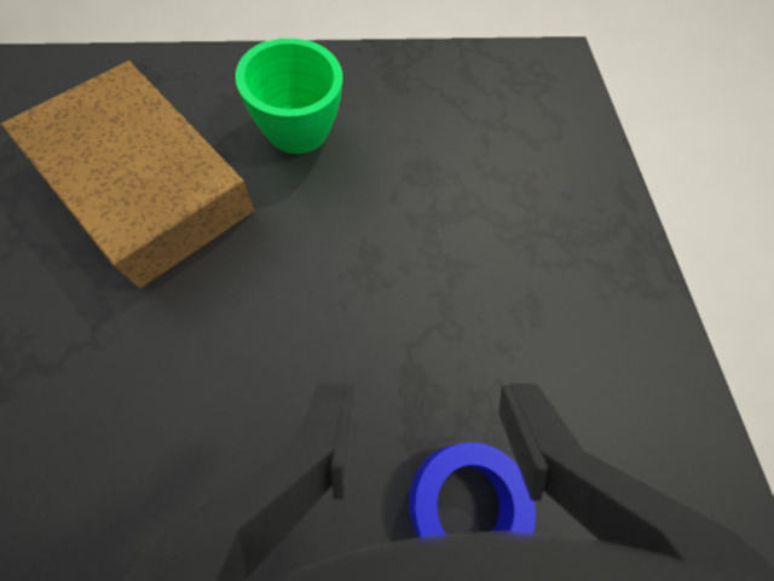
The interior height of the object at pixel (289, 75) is 3.5 centimetres.
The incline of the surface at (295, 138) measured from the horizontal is 76°.
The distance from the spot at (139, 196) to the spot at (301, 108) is 8.9 centimetres.
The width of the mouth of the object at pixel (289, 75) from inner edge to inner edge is 4.6 centimetres.
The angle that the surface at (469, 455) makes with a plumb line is 90°.
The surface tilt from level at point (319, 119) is 83°.
